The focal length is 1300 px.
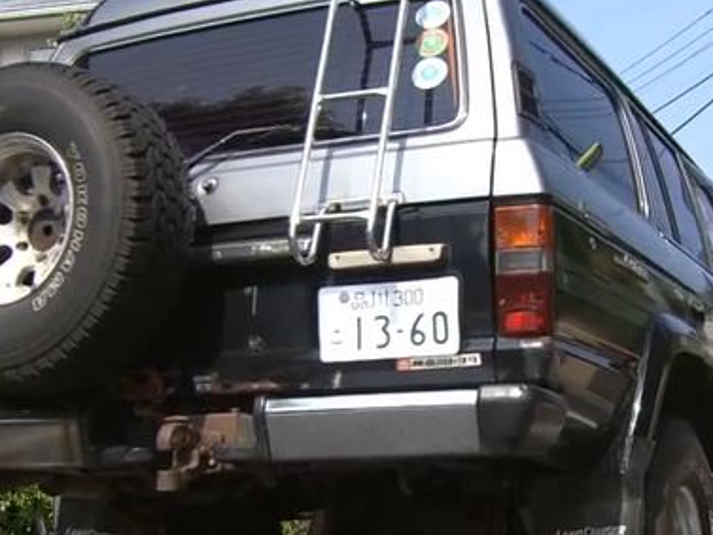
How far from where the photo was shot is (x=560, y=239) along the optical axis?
3.71 m

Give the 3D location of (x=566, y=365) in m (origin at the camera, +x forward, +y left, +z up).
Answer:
(3.67, -0.60, -0.28)

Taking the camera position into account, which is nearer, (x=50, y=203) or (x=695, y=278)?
(x=50, y=203)

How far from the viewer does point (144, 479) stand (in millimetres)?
3988

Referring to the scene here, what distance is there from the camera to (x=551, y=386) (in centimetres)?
359

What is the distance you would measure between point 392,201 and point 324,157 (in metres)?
0.32

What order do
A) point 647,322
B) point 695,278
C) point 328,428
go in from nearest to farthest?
point 328,428 → point 647,322 → point 695,278

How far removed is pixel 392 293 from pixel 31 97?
1248mm

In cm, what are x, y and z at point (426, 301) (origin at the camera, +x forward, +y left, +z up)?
(368, -20, -10)

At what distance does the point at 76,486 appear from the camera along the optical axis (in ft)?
13.7

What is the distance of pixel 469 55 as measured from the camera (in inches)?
155

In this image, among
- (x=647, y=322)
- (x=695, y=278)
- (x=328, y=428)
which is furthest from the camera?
(x=695, y=278)

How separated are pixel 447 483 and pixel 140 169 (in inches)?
53.0

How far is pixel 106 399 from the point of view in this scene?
3942 mm

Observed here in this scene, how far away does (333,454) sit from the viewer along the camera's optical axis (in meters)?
3.61

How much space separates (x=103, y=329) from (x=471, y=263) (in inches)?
41.6

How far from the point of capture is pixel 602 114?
16.0ft

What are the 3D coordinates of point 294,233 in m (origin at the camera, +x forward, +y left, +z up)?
(3.78, 0.18, 0.10)

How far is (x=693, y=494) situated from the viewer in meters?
4.56

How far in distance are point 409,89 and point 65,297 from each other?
1.21 metres

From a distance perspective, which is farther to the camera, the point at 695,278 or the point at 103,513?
the point at 695,278

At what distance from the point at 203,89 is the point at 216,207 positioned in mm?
607
